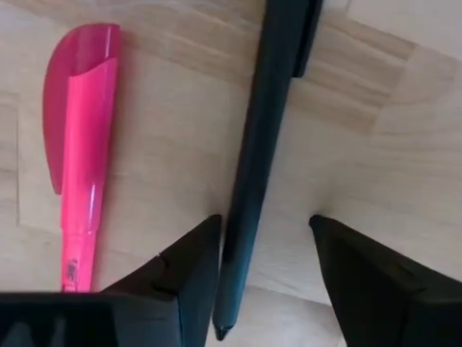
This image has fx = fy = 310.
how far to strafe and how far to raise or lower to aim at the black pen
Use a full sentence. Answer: In its own frame, the gripper should go toward the black pen by 0.7 centimeters left and 1.6 centimeters up.
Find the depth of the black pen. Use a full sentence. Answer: The camera sees the black pen at a depth of 9.9 centimeters.
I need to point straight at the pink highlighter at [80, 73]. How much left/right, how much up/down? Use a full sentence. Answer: In the wrist camera view, aligning the jaws with the pink highlighter takes a move of 5.4 centimeters left and 5.2 centimeters up.
